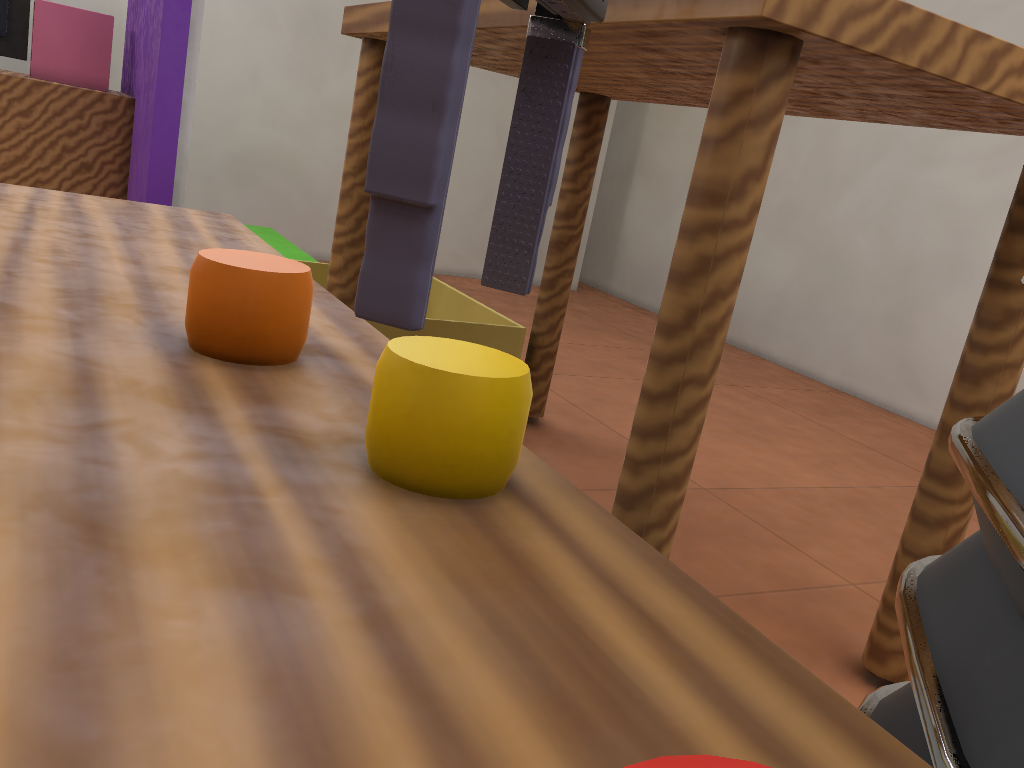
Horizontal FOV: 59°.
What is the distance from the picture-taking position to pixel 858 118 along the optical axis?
134.2cm

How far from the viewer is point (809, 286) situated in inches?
131.44

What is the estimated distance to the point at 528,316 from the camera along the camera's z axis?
3.408 meters

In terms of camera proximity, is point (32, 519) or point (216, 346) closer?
point (32, 519)

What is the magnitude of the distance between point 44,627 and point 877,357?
3.140 meters

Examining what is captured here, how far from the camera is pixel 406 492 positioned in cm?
36.8

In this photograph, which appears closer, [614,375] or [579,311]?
[614,375]

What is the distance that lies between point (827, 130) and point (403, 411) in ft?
10.840

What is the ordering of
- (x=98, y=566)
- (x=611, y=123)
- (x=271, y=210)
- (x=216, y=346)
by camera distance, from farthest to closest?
1. (x=611, y=123)
2. (x=271, y=210)
3. (x=216, y=346)
4. (x=98, y=566)

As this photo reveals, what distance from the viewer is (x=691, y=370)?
85.9 cm

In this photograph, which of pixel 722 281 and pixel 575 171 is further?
pixel 575 171

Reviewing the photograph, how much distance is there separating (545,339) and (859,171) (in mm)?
1745

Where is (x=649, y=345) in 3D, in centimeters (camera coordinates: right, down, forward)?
(50.2, -14.1, 331.9)

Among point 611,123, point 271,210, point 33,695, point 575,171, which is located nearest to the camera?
point 33,695

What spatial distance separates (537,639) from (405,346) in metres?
0.151

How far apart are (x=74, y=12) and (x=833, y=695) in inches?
106.31

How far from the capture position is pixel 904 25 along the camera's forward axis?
0.808 metres

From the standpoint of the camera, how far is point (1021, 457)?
0.353 meters

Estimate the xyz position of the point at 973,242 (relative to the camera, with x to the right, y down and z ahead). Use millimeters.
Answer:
(1412, -433, 2780)

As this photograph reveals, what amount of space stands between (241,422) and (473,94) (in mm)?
3598

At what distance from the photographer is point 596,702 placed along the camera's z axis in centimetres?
25.1

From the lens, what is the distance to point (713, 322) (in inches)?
33.43

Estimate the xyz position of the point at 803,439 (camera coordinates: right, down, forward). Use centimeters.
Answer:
(77.8, 14.8, 242.6)
